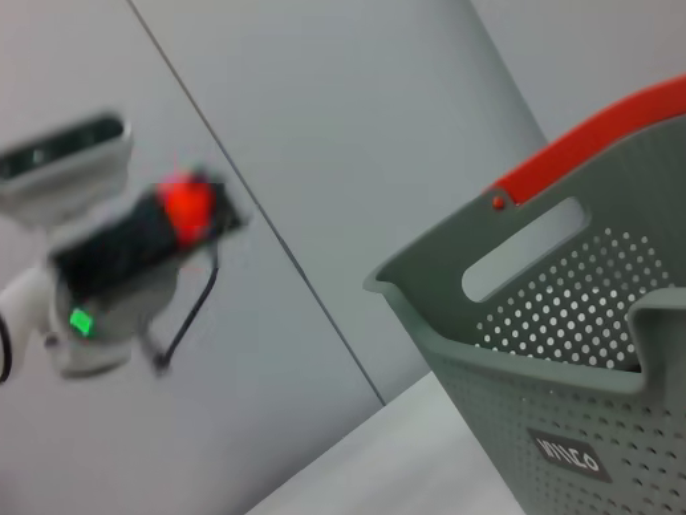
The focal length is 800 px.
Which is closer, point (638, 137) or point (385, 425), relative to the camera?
point (638, 137)

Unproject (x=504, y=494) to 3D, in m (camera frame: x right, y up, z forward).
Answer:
(0.118, -0.172, 0.588)

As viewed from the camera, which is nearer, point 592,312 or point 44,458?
point 592,312

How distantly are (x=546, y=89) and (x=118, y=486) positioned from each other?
60.1 cm

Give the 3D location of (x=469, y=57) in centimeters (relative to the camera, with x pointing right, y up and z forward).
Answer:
(14.5, 23.0, 92.3)

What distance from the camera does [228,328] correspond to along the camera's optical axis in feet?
2.789

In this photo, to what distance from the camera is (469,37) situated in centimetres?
92.2

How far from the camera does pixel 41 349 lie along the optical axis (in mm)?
800

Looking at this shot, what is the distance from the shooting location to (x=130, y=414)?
32.48 inches

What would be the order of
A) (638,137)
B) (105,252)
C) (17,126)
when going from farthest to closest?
(17,126) → (638,137) → (105,252)

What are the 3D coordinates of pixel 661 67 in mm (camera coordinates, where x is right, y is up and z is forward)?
(258, 154, 653)

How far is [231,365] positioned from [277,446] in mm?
102

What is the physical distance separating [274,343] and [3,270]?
277mm

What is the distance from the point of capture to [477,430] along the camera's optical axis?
0.501 m

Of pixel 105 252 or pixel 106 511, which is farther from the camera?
pixel 106 511

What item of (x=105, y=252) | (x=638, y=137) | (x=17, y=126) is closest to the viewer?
(x=105, y=252)

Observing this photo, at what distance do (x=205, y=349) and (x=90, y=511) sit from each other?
0.194m

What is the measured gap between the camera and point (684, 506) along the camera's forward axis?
1.058 ft

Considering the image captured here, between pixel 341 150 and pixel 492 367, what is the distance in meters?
0.537

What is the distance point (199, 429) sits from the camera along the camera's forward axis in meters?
0.844

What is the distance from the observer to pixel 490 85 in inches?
36.66

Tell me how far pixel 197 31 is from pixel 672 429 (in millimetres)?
674

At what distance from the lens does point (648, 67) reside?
667 mm
